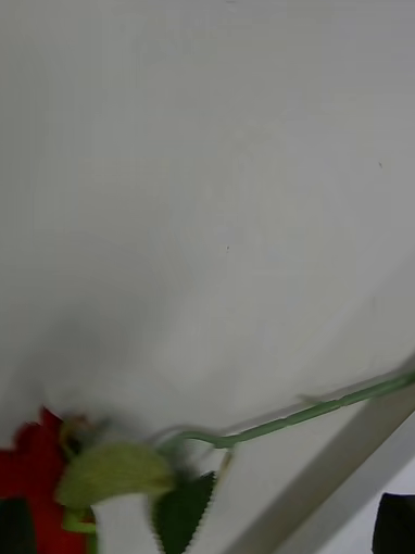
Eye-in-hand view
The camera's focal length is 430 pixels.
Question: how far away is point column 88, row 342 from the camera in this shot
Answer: 23.5 cm

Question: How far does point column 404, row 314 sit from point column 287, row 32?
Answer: 15.9 cm

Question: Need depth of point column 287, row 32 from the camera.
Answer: 21.1 cm

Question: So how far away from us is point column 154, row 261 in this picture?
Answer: 22.9 cm

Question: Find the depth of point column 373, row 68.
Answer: 21.6 cm

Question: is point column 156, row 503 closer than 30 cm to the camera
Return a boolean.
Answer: true

